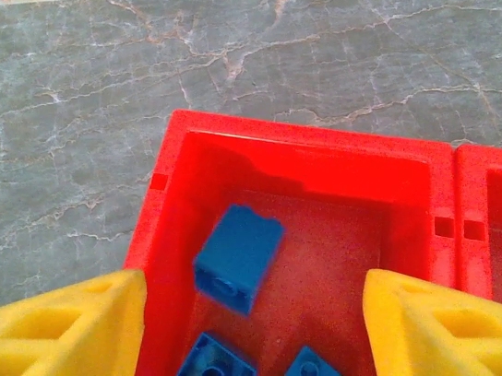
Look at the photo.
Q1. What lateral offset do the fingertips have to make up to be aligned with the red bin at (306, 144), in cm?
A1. right 2 centimeters

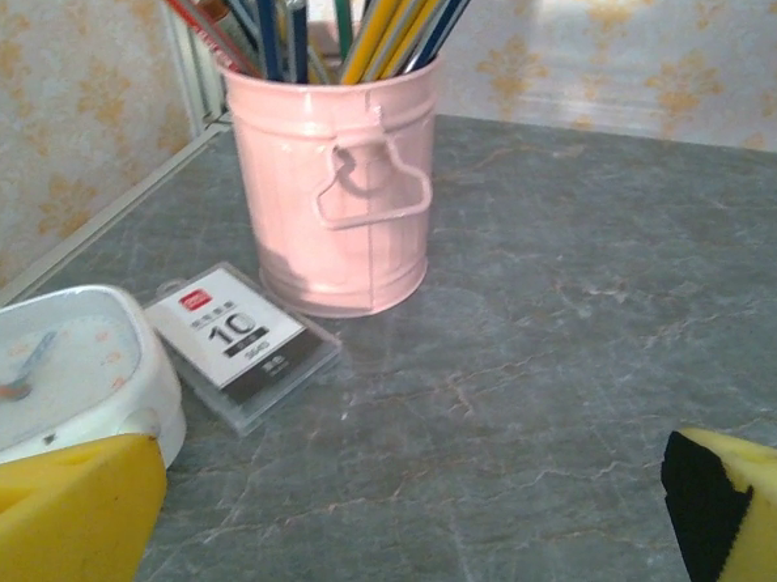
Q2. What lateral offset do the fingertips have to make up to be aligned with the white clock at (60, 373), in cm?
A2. left 12 centimeters

